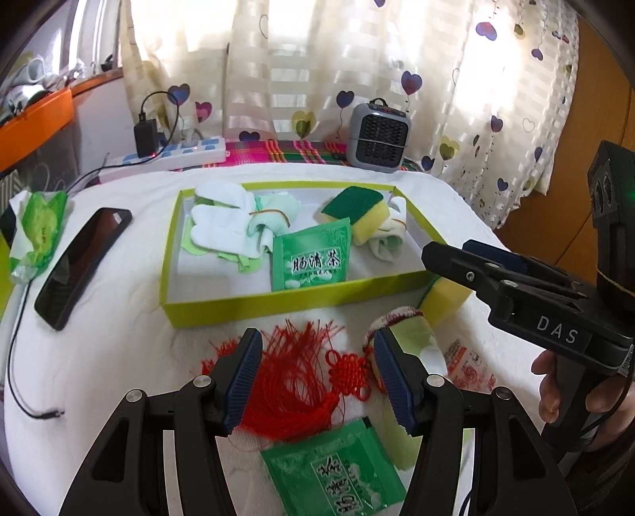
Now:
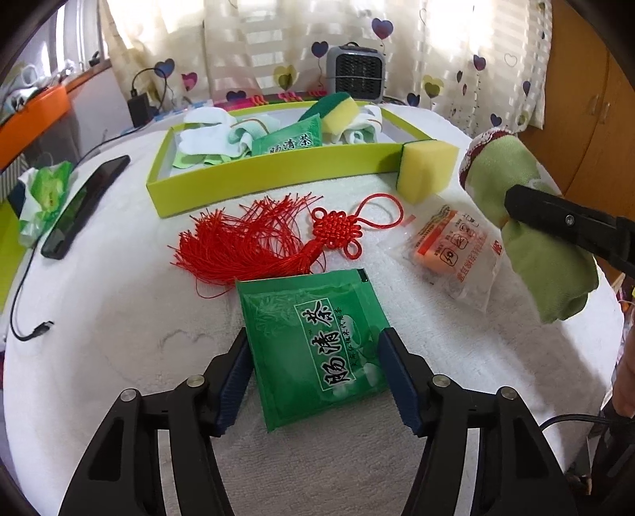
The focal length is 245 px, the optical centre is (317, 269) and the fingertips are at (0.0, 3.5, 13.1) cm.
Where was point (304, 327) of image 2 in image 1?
[320, 480]
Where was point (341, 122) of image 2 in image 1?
[369, 227]
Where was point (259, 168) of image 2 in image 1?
[285, 300]
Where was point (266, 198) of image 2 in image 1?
[289, 324]
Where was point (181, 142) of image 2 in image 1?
[193, 223]
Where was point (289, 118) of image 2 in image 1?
[311, 198]
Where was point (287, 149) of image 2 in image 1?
[313, 269]
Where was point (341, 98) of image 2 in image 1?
[373, 200]
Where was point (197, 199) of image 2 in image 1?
[216, 318]
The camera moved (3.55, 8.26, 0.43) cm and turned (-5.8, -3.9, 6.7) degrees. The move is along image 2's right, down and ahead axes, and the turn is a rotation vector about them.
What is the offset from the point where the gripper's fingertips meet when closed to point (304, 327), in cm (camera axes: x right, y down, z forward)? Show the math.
In image 1: (320, 480)
Lens distortion: too large to triangulate
Depth: about 10.7 cm
Right of the camera = (x - centre x) * depth / focal length = (304 - 317) * 10.7 / 245 = -0.6 cm
Down from the camera = (y - centre y) * depth / focal length = (327 - 269) * 10.7 / 245 = 2.5 cm
From the fingertips = (right, down, depth) - fingertips = (-0.6, 2.5, 10.7) - (0.0, 3.5, 13.1) = (-0.6, -1.0, -2.4) cm
Would the fingertips close on that exact spot? maybe
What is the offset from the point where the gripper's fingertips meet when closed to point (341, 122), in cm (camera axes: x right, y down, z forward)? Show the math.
In image 1: (369, 227)
Lens distortion: too large to triangulate
Depth: about 21.8 cm
Right of the camera: about 2.5 cm
Down from the camera: about -15.2 cm
From the fingertips = (right, down, depth) - fingertips = (2.5, -15.2, 21.8) - (0.0, 3.5, 13.1) = (2.5, -18.7, 8.7) cm
Would the fingertips close on that exact spot? no
